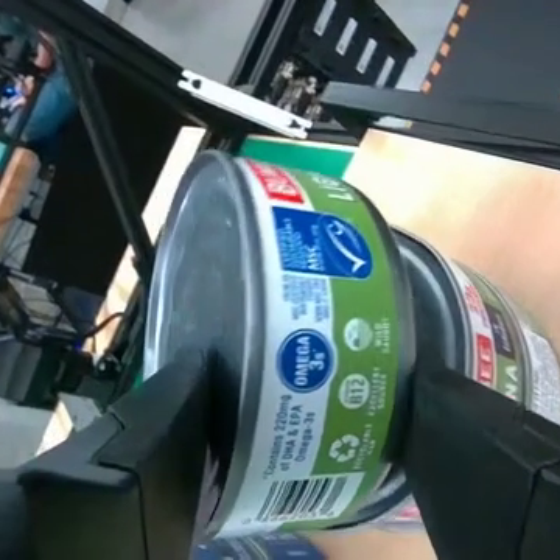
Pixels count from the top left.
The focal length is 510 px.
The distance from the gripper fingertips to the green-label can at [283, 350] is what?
2.7 cm.
